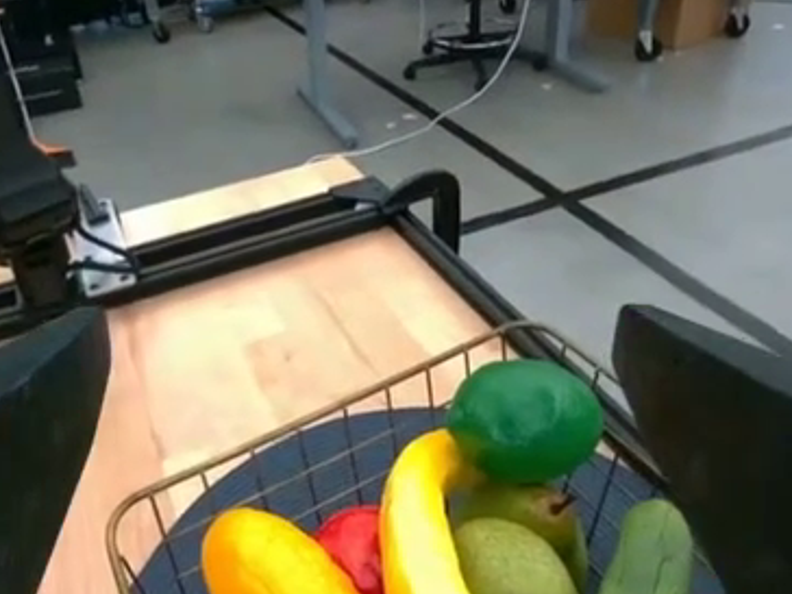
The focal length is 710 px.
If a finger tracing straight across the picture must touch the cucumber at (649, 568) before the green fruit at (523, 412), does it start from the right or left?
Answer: right
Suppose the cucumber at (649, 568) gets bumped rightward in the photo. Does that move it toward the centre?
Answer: no
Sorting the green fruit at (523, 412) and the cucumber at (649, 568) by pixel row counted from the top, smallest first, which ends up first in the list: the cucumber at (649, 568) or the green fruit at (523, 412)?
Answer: the green fruit
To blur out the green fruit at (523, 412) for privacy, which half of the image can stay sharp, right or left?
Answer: left
